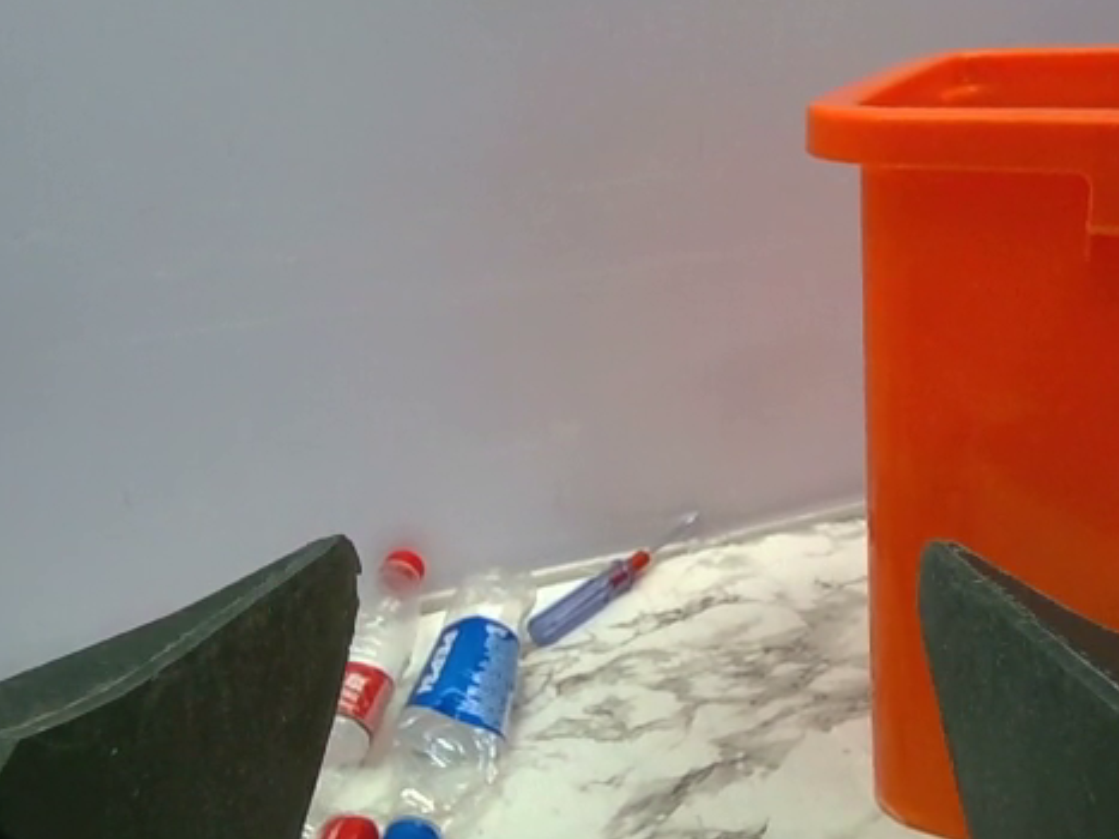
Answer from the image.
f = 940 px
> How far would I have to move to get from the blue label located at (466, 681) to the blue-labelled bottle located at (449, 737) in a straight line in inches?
Around 1.4 inches.
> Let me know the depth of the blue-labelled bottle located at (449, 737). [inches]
Roughly 22.2 inches from the viewpoint.
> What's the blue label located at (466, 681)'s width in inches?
It's about 2.2 inches across.
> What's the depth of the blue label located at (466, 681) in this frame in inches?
It's roughly 23.0 inches from the lens.
